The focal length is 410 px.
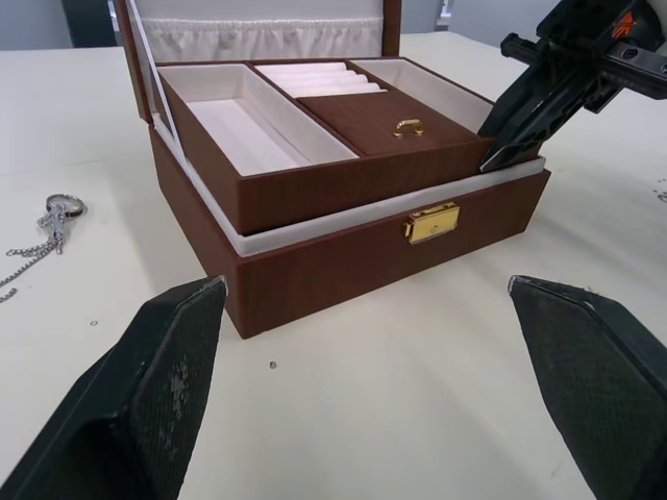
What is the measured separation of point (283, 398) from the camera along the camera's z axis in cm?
18.3

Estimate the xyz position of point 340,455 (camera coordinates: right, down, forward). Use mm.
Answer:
(2, 82, 165)

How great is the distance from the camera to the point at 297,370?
0.644ft

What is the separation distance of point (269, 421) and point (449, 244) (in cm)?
15.5

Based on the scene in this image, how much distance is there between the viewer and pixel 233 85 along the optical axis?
30.2 cm

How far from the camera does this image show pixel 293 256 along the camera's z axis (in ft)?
0.639

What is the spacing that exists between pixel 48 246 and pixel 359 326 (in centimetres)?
20.0

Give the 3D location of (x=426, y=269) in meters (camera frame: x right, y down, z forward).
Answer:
(0.059, 0.012, 0.265)

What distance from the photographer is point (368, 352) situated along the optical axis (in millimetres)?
208

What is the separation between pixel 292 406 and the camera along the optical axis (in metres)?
0.180

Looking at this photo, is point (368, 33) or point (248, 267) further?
point (368, 33)

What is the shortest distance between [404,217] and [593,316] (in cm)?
15.4

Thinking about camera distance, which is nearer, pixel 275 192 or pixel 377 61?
pixel 275 192

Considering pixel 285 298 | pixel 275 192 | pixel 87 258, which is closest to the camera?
pixel 275 192

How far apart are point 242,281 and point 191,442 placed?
0.113 m

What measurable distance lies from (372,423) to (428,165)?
0.131 metres

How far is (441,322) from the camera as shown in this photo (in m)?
0.228

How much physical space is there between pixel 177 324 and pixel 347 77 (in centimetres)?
29.2

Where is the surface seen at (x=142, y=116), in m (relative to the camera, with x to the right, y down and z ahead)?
(-0.139, -0.098, 0.295)

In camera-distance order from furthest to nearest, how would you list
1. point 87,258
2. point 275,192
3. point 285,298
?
point 87,258 > point 285,298 > point 275,192

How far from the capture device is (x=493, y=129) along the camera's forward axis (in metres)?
0.244

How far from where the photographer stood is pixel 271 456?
16.2 centimetres
